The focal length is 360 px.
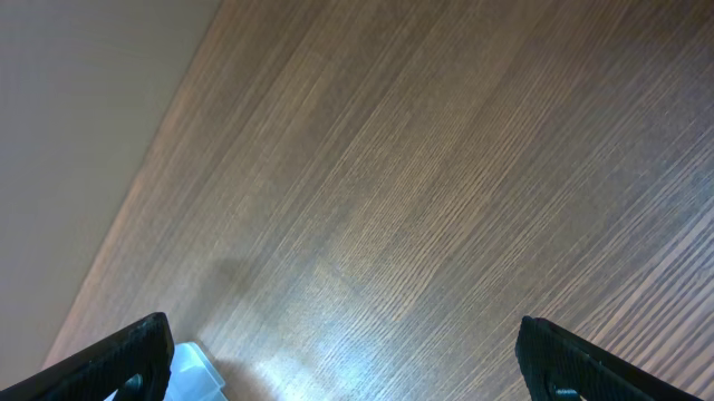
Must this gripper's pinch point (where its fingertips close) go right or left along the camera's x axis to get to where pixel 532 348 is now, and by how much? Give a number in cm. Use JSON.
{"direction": "right", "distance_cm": 4.4}

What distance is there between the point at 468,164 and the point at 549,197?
7.0cm

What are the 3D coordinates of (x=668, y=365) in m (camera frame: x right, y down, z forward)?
(0.223, 0.118, 0.255)

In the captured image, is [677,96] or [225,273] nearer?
[677,96]

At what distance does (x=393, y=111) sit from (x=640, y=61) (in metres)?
0.195

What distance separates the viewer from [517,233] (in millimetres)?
298

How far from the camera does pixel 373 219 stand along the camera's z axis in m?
0.348

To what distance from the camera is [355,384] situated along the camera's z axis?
0.345 meters

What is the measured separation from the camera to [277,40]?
15.86 inches

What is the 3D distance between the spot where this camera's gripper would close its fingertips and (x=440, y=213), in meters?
0.242

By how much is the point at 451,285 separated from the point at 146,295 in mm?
385

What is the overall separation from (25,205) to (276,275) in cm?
29.7

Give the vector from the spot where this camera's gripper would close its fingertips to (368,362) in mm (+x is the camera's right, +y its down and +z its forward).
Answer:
(14, 120, 247)

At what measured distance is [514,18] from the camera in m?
0.307

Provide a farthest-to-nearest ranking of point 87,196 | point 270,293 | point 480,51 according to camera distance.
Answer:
point 87,196, point 270,293, point 480,51

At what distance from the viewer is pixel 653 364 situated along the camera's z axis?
258 millimetres

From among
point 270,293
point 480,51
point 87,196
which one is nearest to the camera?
point 480,51

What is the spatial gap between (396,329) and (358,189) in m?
0.135

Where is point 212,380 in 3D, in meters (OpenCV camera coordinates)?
(-0.158, 0.203, 0.402)

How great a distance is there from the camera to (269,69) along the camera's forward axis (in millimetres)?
405

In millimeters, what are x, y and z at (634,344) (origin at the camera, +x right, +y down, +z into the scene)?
(206, 107, 263)

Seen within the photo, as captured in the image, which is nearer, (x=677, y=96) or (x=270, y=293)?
(x=677, y=96)

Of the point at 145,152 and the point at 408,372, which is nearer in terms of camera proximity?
the point at 408,372

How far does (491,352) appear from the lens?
11.83 inches

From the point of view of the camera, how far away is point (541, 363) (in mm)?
84

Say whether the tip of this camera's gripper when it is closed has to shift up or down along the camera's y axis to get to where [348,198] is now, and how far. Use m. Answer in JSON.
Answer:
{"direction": "up", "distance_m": 0.035}

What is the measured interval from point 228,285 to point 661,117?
0.429m
